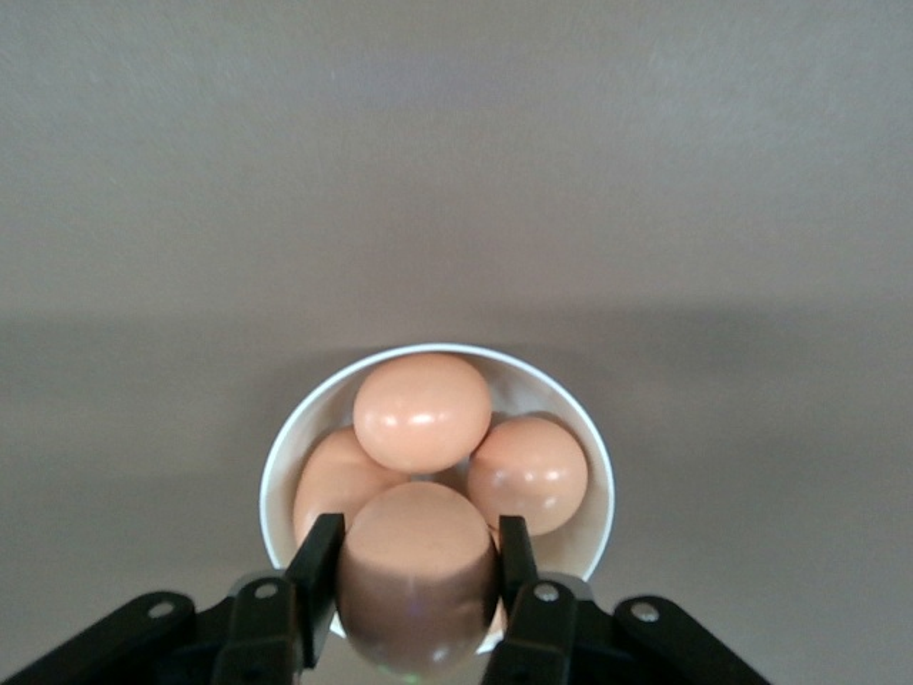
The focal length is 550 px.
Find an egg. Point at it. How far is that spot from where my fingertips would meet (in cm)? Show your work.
Where the fingertips would meet: at (423, 545), depth ≈ 16.4 cm
Egg: at (418, 571), depth ≈ 12.9 cm
Ahead = object depth − fingertip depth = 12.9 − 16.4 = -3.5 cm
Right of the fingertips ≈ 0.1 cm
Down from the fingertips ≈ -0.7 cm
Straight-line distance = √(ahead² + right² + down²) = √((-3.5)² + 0.1² + (-0.7)²) = 3.6 cm
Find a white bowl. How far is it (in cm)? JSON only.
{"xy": [592, 464], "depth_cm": 20.0}
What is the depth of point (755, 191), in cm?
20.5
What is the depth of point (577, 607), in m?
0.12
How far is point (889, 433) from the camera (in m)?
0.23
